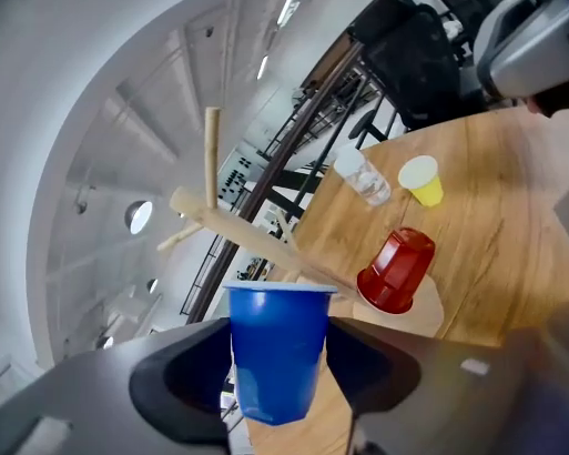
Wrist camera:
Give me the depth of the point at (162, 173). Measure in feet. 15.5ft
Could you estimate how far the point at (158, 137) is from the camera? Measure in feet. 11.5ft
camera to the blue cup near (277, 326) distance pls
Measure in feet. 0.2ft
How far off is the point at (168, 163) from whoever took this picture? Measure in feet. 15.7ft
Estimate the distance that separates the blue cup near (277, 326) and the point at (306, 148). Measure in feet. 17.2ft
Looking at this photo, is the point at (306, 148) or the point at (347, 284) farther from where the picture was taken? the point at (306, 148)
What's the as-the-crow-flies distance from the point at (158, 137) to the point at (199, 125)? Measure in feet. 6.7ft
